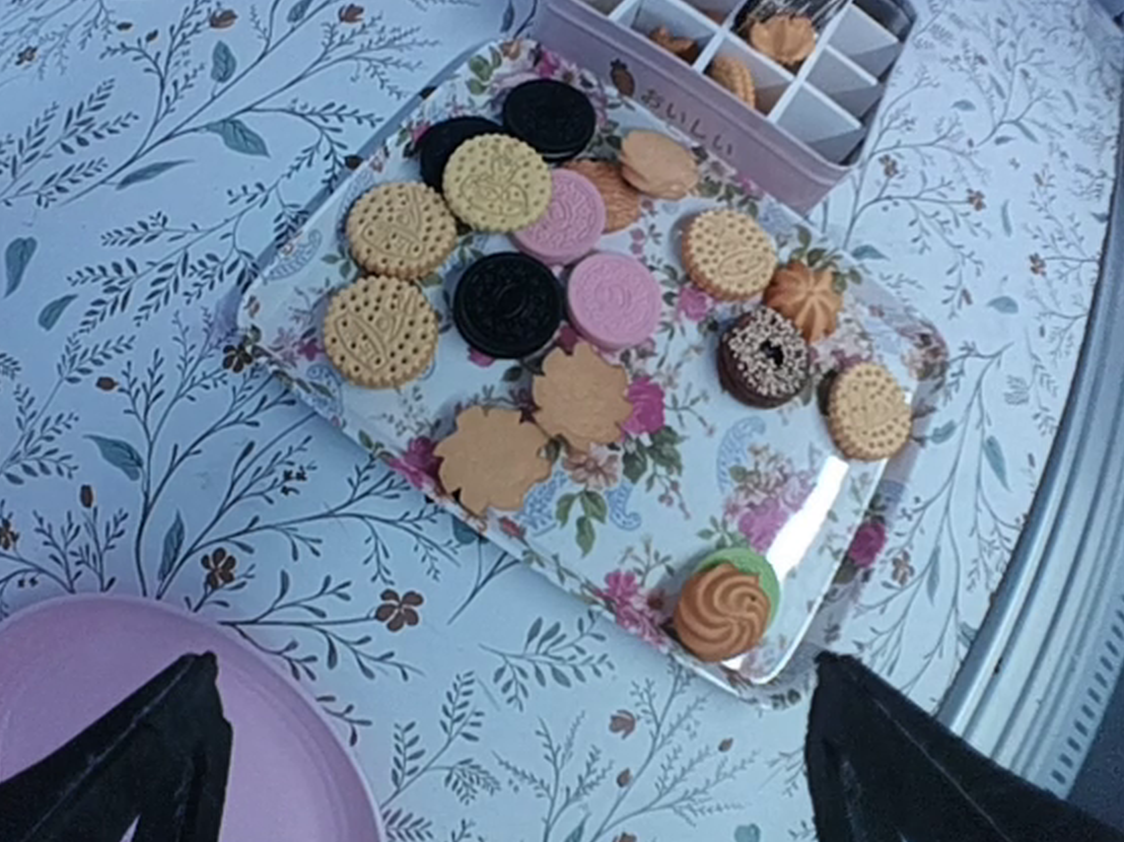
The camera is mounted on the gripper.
Input: In this photo, with respect to the pink plate at pixel x=53, y=666, does the flowered tray at pixel x=707, y=471 appear left or right?
[1] left
[2] right
Output: [2]
Input: When the pink plate at pixel x=53, y=666 is moved to the tan flower-shaped cookie at pixel x=494, y=461, does it go right or left in the photo?
[1] left
[2] right
Output: [2]
Input: Based on the photo, is the tan flower-shaped cookie at pixel x=494, y=461 narrow enough to grip with fingers that open to 0.019 m?
[1] No
[2] Yes
Output: [1]
